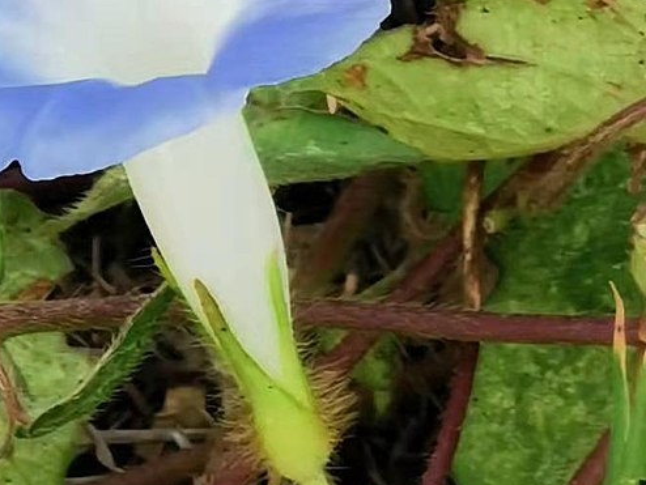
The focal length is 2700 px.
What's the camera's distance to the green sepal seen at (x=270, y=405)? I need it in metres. It's roughly 0.214 metres from the lens.
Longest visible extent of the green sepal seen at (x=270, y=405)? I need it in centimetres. Roughly 1.8 centimetres.
